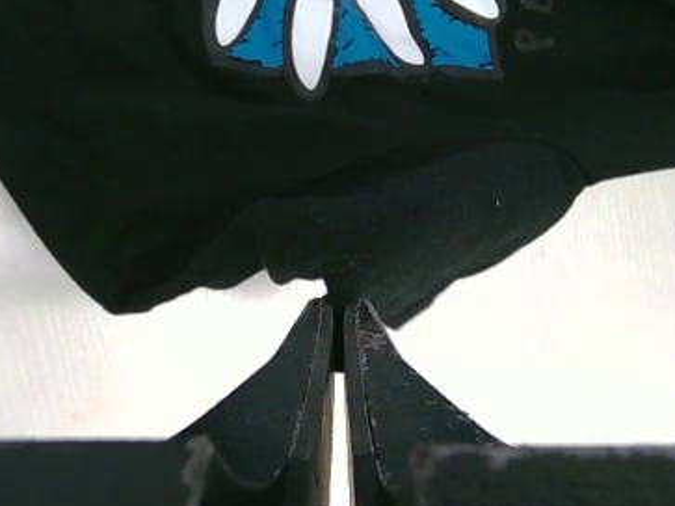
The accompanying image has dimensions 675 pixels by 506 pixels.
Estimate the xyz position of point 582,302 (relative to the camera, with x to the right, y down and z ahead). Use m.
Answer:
(0.163, 0.032, 0.483)

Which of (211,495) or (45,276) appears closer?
(211,495)

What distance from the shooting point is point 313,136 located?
16.20 inches

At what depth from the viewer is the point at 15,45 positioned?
366 millimetres

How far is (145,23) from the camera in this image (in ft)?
1.256

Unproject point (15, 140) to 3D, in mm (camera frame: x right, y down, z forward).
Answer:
(-162, -57, 366)

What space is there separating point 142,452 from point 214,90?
376 millimetres

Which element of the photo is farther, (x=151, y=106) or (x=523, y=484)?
(x=151, y=106)

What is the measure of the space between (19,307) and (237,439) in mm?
330

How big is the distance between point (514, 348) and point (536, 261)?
5.8 centimetres

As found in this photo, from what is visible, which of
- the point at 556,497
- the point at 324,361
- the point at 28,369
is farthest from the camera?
the point at 28,369

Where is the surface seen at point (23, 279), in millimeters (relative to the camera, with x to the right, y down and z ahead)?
(-160, 14, 372)

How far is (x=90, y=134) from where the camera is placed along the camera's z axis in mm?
376

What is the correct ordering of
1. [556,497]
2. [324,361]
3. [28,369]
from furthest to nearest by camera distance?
[28,369], [324,361], [556,497]

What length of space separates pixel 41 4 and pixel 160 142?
3.58 inches

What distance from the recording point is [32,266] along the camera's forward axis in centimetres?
37.4

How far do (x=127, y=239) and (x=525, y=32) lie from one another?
278 mm

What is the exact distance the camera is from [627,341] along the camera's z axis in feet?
1.621

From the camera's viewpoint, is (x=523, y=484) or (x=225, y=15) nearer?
(x=523, y=484)

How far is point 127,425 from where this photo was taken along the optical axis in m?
0.388

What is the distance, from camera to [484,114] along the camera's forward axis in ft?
1.462

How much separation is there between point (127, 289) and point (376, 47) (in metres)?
0.197

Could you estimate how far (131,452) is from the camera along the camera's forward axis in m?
0.034
